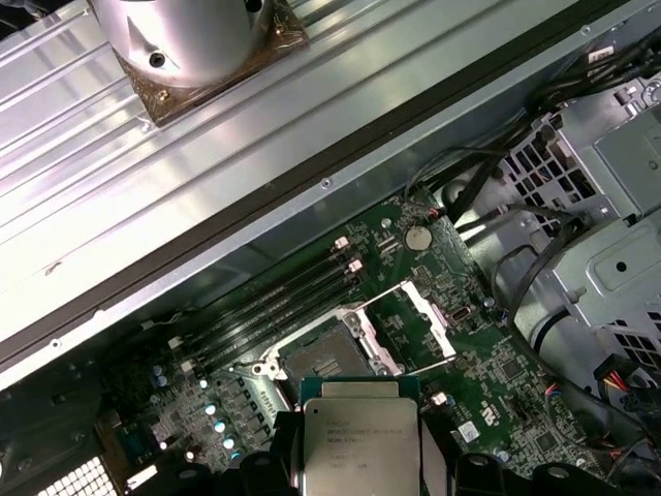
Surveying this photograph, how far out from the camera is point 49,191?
1.203 ft

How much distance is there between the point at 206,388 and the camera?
1.041 ft

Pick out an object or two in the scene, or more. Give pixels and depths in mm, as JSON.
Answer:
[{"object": "socket", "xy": [322, 362], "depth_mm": 315}]

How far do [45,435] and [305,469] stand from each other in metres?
0.17

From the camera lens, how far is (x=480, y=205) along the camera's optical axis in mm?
345

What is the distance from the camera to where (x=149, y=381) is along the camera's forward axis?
32.0cm

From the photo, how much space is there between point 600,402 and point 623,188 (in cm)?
15.2

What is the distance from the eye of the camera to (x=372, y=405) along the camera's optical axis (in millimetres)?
144

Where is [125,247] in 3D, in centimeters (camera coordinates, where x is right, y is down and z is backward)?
(-18.1, -0.5, -35.8)

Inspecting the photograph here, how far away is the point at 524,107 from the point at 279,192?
226 millimetres

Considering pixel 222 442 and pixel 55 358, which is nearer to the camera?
pixel 55 358

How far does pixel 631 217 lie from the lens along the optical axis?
24.4 centimetres

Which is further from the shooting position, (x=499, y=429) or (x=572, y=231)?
(x=499, y=429)

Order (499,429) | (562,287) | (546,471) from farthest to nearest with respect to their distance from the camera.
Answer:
(499,429) > (562,287) > (546,471)

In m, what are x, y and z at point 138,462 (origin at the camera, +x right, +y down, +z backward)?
(-0.144, 0.156, -0.303)

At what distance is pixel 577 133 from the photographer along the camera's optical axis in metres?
0.25

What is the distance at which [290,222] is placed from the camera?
0.24m

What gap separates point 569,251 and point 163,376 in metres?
0.30
